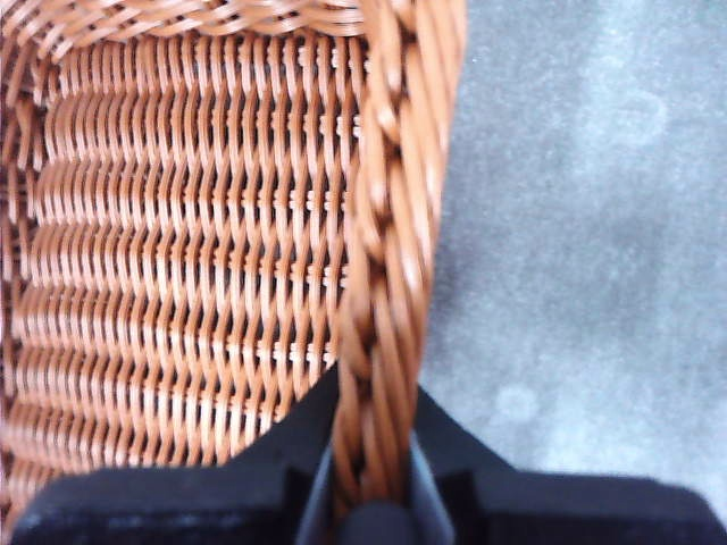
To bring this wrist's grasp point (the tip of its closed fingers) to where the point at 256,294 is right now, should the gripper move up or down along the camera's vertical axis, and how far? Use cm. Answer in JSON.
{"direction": "up", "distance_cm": 1.9}

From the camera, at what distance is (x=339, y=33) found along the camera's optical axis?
0.148 m

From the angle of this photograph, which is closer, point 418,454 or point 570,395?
point 418,454

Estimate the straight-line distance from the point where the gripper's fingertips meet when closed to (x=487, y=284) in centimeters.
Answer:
4.3

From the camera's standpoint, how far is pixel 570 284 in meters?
0.143

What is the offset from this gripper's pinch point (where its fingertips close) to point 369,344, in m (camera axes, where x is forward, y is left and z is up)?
(-0.048, 0.000, 0.013)

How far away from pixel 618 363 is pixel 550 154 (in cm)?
6.0

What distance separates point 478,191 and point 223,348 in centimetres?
9.0

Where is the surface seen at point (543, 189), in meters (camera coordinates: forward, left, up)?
(0.145, -0.048, 0.023)

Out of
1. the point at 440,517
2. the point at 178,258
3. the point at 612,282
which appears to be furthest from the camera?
the point at 178,258

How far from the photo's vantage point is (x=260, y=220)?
0.509 feet

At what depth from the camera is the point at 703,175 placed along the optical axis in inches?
5.25

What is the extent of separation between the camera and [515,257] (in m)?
0.147

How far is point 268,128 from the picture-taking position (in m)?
0.155

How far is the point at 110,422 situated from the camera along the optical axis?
165 mm

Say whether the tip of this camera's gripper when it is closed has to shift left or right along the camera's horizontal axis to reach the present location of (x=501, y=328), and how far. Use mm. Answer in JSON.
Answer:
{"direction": "right", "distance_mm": 37}

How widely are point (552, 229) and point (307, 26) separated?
0.093 metres

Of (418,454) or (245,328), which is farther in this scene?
(245,328)

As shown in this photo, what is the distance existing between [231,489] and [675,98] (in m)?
0.142

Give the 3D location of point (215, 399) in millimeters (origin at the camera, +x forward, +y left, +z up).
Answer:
(158, 48, -40)

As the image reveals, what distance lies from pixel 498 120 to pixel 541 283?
48mm

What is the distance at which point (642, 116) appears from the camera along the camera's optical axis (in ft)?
0.451

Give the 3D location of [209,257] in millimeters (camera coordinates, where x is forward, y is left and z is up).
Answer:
(159, 50, 4)

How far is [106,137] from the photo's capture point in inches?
6.73

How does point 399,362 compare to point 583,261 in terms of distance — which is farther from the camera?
point 583,261

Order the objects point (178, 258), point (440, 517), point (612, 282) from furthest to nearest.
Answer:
point (178, 258), point (612, 282), point (440, 517)

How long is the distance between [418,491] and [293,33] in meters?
0.132
